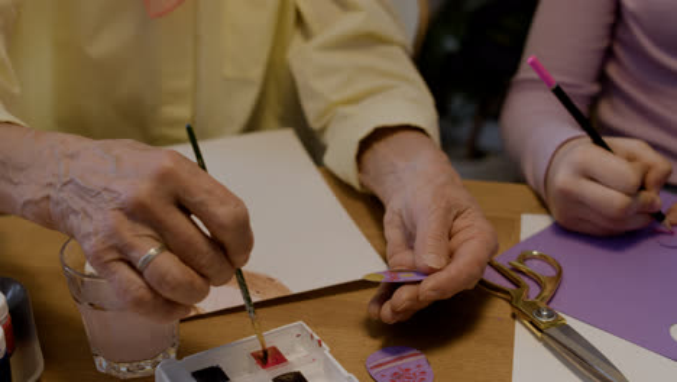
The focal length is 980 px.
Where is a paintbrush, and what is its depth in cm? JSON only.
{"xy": [237, 272], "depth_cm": 60.1}
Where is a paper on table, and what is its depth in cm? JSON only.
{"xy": [285, 219], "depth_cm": 77.6}
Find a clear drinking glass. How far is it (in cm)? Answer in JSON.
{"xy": [115, 323], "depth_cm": 60.8}
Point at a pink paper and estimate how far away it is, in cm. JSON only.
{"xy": [397, 277], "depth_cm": 65.7}
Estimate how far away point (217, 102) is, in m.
0.935
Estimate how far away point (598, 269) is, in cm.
73.9
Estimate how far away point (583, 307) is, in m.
0.692
